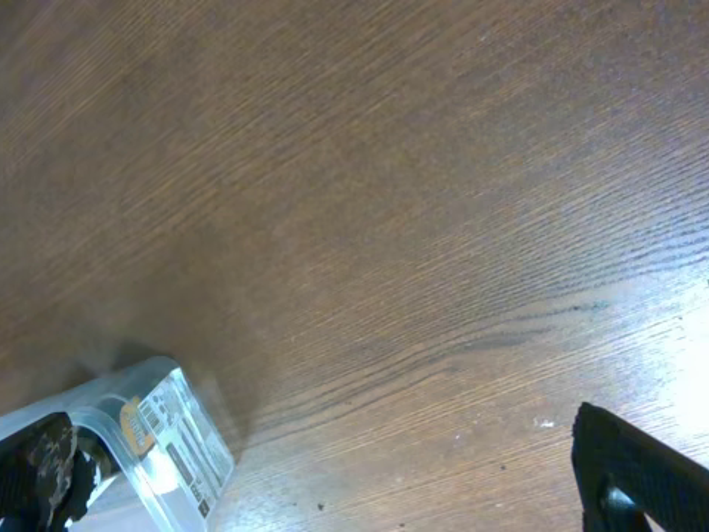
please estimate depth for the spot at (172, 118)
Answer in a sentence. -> The photo places the spot at (172, 118) at a depth of 29.8 centimetres.
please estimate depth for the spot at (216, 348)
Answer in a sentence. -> The photo places the spot at (216, 348) at a depth of 34.1 centimetres.
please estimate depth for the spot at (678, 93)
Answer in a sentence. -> The photo places the spot at (678, 93) at a depth of 26.1 centimetres.
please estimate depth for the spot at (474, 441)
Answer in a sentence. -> The photo places the spot at (474, 441) at a depth of 33.3 centimetres.
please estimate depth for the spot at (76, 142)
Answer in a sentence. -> The photo places the spot at (76, 142) at a depth of 31.1 centimetres.
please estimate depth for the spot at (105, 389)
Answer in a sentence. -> The photo places the spot at (105, 389) at a depth of 31.4 centimetres.
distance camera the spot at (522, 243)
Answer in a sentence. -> Relative to the camera, the spot at (522, 243) sits at a depth of 29.2 centimetres.
